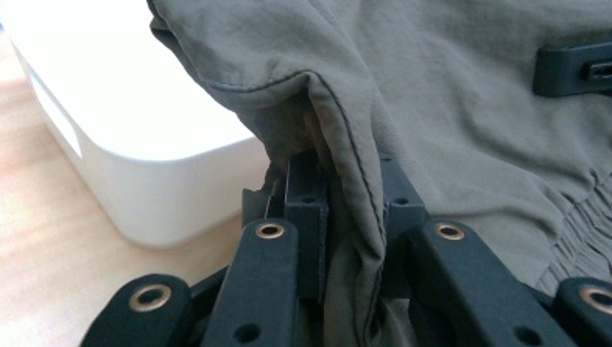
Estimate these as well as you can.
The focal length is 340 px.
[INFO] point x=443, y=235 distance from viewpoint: 6.9 centimeters
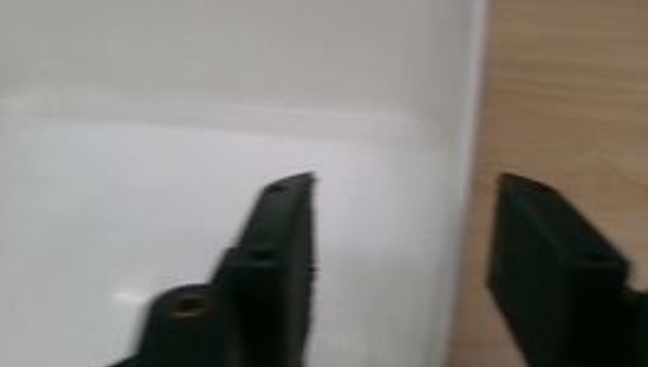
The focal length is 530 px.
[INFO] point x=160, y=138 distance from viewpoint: 27.1 centimeters
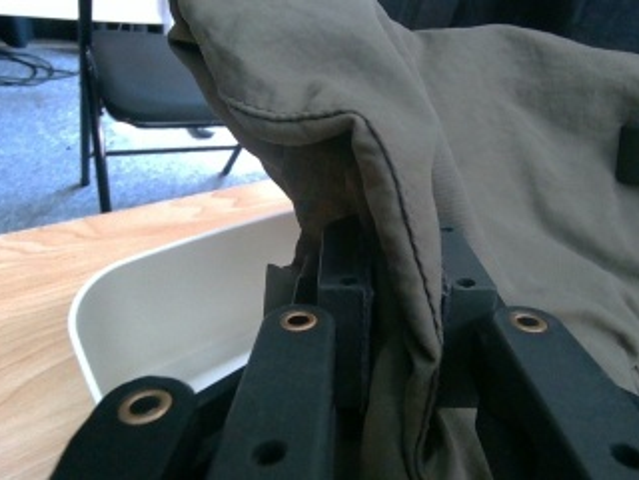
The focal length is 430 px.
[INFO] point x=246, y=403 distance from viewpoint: 5.6 centimeters
